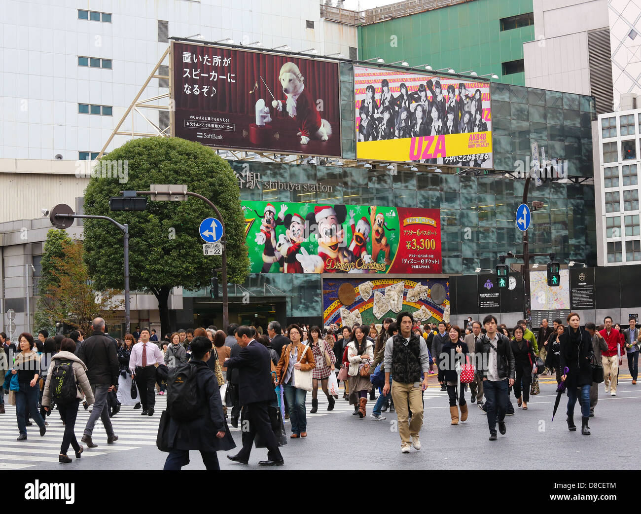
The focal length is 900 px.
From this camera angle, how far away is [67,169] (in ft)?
201

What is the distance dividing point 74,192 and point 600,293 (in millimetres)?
35561

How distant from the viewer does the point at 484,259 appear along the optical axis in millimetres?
57406

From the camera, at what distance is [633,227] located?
5856 cm

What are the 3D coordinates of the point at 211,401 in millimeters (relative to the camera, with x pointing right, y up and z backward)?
(-1039, -1382, -8562)

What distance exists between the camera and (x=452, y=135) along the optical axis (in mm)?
54562

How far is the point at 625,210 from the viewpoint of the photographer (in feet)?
192

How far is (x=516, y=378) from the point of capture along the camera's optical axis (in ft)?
58.6

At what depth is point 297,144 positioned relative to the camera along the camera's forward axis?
48938mm

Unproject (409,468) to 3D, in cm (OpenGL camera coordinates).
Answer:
(105, -250, -1062)

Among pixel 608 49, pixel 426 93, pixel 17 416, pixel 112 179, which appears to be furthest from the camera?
pixel 608 49

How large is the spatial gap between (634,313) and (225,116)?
75.7 ft

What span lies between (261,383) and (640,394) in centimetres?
1295

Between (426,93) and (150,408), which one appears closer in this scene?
(150,408)

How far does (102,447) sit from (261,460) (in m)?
3.15

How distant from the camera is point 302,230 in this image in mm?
49219

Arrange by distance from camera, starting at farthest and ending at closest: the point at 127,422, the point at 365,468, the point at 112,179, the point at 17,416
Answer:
the point at 112,179, the point at 127,422, the point at 17,416, the point at 365,468

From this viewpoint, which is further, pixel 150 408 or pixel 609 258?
pixel 609 258

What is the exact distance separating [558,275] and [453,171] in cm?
2727

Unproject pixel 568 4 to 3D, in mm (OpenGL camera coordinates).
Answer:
(20113, 20433, -72625)

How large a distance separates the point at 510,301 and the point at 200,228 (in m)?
25.5

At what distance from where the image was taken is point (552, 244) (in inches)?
2340

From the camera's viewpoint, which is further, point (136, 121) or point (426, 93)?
point (136, 121)
